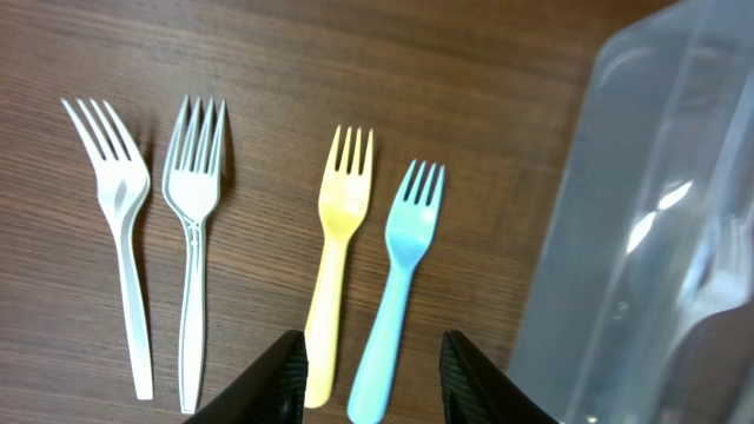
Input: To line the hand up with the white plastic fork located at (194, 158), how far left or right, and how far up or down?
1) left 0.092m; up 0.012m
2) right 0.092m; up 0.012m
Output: 1
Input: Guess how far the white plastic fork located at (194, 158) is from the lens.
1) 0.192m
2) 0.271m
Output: 1
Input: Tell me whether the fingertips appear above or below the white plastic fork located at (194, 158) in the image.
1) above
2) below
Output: 2
